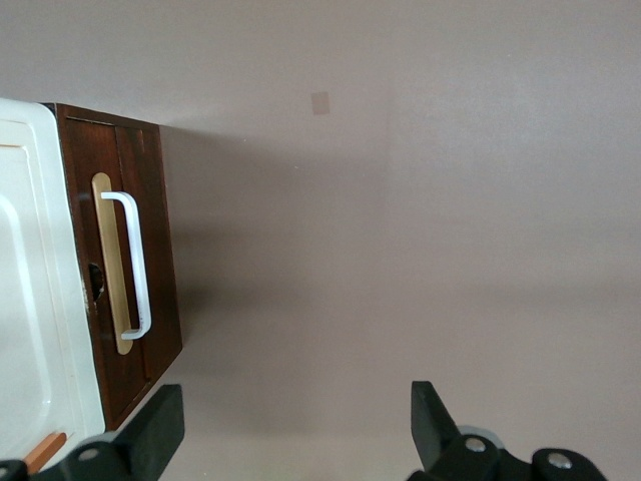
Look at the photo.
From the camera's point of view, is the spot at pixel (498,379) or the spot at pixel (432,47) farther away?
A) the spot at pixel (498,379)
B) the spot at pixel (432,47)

A

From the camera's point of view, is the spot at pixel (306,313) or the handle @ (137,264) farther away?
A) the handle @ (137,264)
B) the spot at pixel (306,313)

B

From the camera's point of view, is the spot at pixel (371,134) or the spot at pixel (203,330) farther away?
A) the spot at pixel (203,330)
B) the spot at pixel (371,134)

A

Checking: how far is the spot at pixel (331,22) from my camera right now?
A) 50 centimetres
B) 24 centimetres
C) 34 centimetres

A

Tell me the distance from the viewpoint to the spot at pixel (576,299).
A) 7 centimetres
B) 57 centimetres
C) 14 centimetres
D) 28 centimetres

B

